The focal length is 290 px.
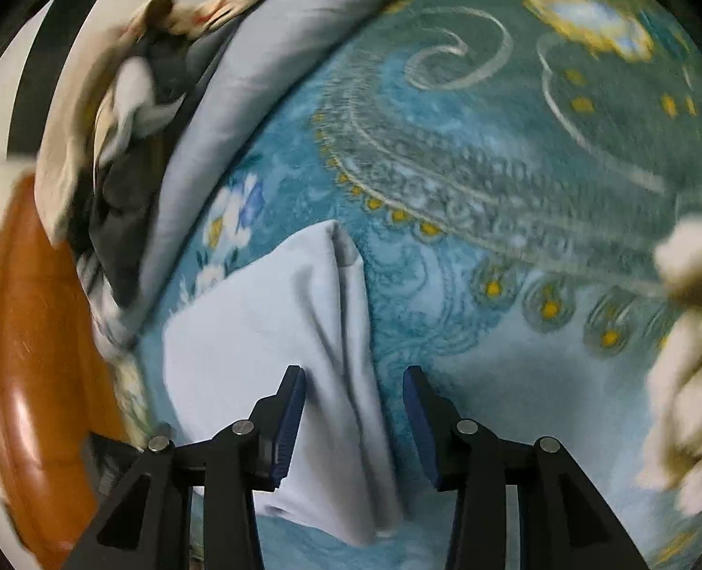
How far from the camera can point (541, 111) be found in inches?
3.66

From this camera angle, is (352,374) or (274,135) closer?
(352,374)

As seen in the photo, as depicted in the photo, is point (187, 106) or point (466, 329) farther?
point (187, 106)

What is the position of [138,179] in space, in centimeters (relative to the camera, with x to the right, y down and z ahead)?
(-22.4, -11.5, 23.0)

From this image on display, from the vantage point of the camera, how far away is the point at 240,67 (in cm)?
18.3

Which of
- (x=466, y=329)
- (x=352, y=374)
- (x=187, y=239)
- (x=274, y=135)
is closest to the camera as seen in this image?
(x=466, y=329)

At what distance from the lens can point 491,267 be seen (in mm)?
110

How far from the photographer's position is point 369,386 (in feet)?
0.441

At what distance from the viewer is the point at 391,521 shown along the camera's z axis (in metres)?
0.119

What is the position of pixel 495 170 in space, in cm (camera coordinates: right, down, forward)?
(6.3, -5.1, 10.8)

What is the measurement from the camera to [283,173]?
7.55 inches

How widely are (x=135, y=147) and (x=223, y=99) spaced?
0.368ft

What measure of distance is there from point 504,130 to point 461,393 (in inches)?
4.79

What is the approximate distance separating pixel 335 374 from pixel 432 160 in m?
0.114

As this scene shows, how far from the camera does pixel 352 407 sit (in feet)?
0.439

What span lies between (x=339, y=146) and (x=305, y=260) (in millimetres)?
76

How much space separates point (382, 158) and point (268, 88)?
4.80 inches

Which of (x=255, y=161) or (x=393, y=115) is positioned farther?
(x=255, y=161)

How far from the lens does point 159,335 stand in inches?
13.74

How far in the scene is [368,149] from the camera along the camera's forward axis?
15.0cm

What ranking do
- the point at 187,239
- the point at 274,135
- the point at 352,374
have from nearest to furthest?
the point at 352,374 < the point at 274,135 < the point at 187,239

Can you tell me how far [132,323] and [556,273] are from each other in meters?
0.546

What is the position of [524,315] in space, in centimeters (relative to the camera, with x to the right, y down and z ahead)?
(6.9, 1.1, 10.0)
